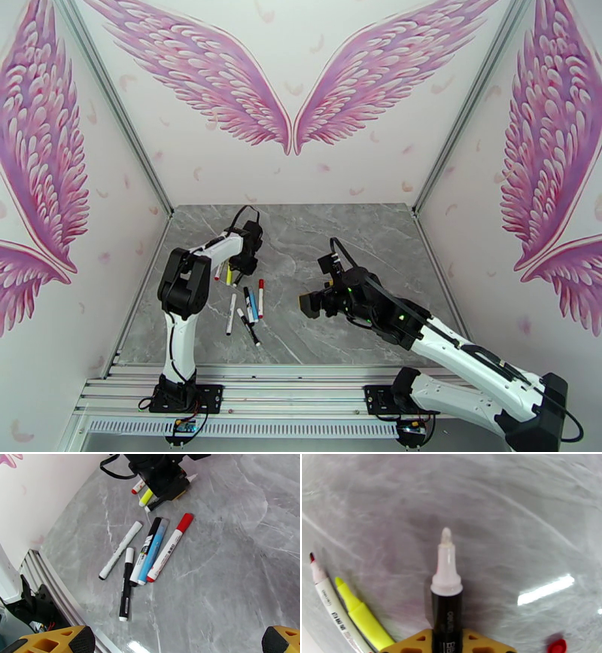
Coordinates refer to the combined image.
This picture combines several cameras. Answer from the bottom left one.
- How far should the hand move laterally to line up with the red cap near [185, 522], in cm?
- 1.3 centimetres right, approximately.
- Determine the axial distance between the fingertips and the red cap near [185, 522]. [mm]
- 292 millimetres along the approach axis.
